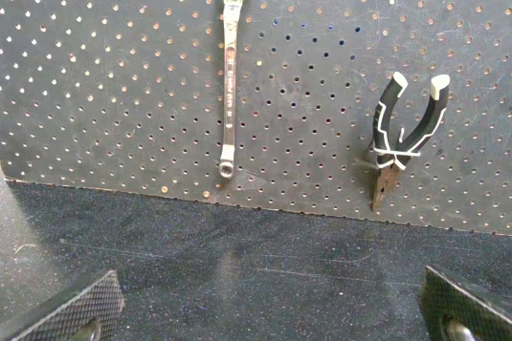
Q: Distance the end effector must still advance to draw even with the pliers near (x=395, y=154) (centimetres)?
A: 21.6
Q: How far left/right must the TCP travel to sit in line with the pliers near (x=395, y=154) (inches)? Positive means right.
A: 4.6
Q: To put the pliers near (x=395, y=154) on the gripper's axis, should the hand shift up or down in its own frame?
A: down
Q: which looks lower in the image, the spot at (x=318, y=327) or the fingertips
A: the spot at (x=318, y=327)
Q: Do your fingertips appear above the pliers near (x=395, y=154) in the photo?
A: no
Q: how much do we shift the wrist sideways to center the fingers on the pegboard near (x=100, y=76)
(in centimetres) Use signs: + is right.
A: -19.1
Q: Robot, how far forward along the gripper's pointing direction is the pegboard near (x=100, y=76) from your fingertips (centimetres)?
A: 25.9
